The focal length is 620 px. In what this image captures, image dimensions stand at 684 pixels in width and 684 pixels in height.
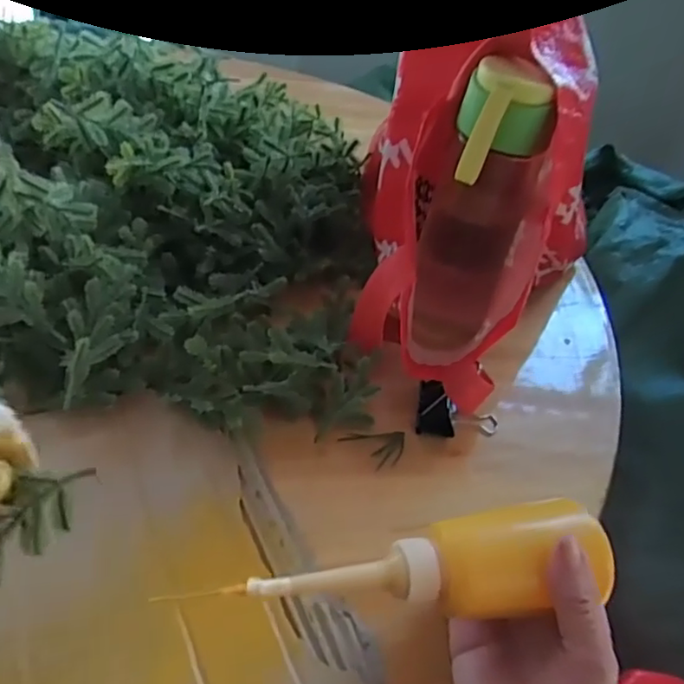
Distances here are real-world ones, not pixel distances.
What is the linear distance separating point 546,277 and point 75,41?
0.547 m

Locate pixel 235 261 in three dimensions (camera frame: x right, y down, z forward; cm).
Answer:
(-9.0, -6.8, 52.2)

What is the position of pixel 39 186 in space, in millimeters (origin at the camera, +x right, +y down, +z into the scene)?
(-220, -113, 448)

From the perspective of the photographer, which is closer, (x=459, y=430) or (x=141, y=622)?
(x=141, y=622)

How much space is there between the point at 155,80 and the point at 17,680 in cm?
51.9

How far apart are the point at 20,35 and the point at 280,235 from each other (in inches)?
14.67

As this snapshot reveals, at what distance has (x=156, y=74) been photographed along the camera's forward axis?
59.8cm

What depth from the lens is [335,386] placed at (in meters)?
0.460

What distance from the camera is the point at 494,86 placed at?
15.09 inches

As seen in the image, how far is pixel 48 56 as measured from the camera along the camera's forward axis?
25.52 inches

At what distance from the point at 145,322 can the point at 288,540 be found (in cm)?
18.8

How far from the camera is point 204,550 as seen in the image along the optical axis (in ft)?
1.197

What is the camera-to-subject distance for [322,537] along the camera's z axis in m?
0.416

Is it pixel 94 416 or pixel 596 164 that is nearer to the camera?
pixel 94 416

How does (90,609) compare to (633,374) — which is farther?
(633,374)

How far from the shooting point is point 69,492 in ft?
0.957

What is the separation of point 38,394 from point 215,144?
31.0 cm

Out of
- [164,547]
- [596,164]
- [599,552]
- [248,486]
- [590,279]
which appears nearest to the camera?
[599,552]

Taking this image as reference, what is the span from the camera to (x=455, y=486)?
0.443 meters

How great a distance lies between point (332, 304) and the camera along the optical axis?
54.1cm

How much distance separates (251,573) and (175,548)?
4.8cm

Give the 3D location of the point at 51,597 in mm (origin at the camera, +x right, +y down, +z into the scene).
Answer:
(-155, 137, 330)

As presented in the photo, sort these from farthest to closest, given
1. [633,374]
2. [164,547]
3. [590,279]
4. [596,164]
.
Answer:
1. [596,164]
2. [633,374]
3. [590,279]
4. [164,547]
